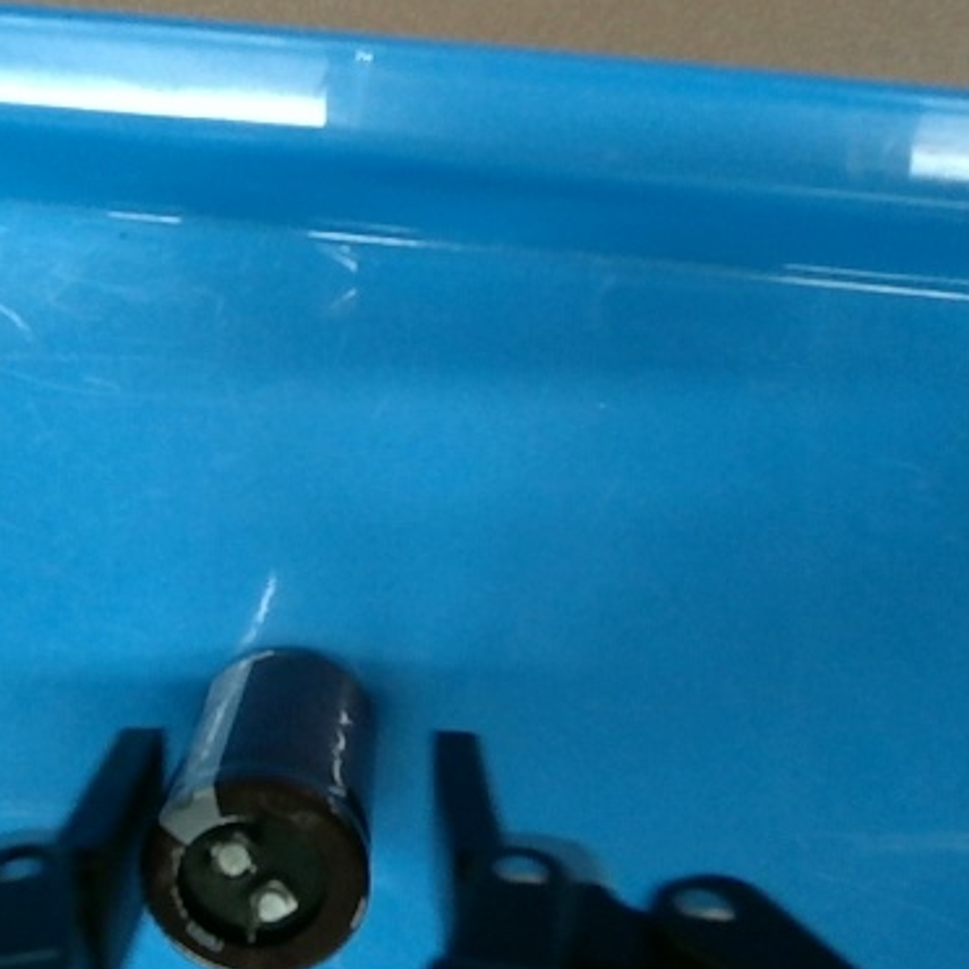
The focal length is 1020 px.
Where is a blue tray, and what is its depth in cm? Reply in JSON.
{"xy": [706, 429], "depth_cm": 15.7}
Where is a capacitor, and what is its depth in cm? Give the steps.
Location: (254, 863)
Edge pixels: (164, 809), (367, 814)
Span in pixels = √((367 - 164)² + (814 - 809)²) = 203 px
Physical span ≈ 2.6 cm
Distance = focal length × physical span / span in pixels = 1020 × 2.6 / 203 = 13.1 cm
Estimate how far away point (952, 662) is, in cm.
16.4
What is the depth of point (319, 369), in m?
0.157
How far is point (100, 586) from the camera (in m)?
0.166
